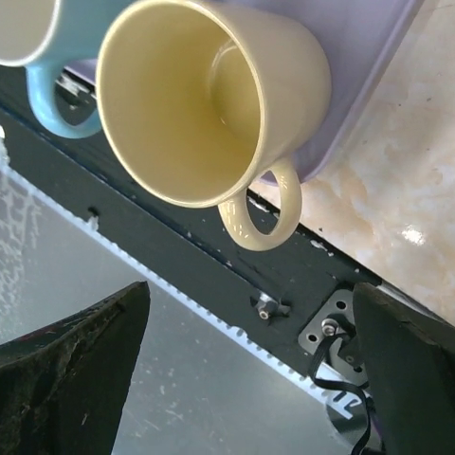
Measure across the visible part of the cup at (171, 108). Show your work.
Real size ≈ 9.6 cm
Edge pixels: (97, 90), (303, 141)
Apparent size = sqrt((303 - 97)^2 + (141 - 90)^2) = 212 px
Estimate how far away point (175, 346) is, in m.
0.364
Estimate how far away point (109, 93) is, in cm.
15.7
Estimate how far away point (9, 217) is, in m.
0.379
